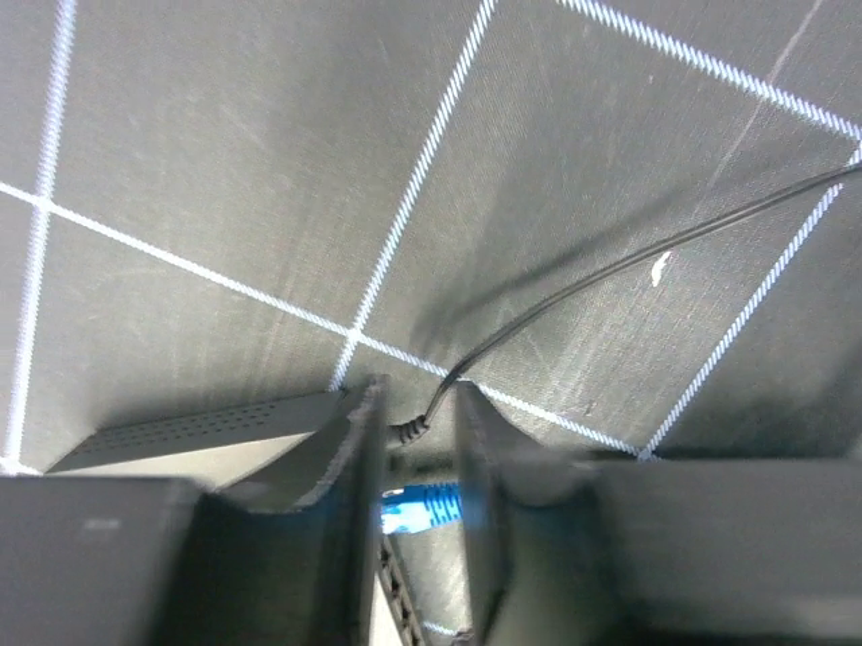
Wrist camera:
Q1. What distance lies between the blue plug and the tips of the gripper?
A1. ~1.8 inches

